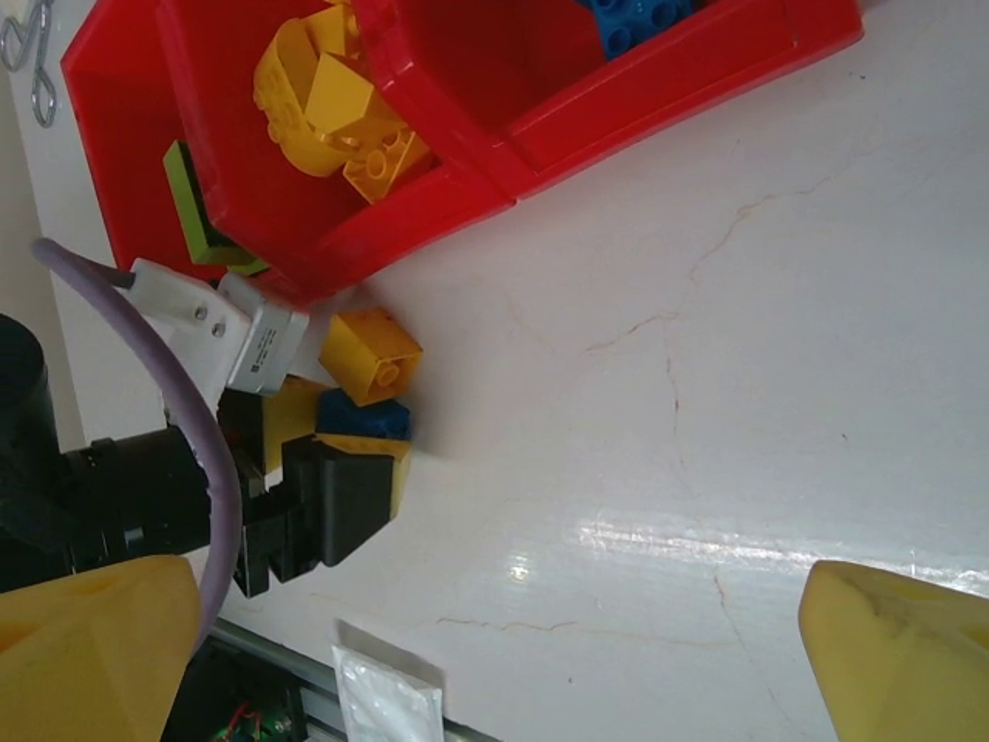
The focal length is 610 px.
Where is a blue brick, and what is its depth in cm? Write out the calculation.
Location: (342, 418)
Edge pixels: (319, 410), (410, 419)
Size in pixels = sqrt((410 - 319)^2 + (419 - 410)^2) = 91 px
True size: about 4.8 cm
Depth = focal length * true size / size in pixels = 610 * 4.8 / 91 = 32.2 cm
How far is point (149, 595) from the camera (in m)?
0.083
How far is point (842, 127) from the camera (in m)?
0.190
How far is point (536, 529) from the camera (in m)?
0.293
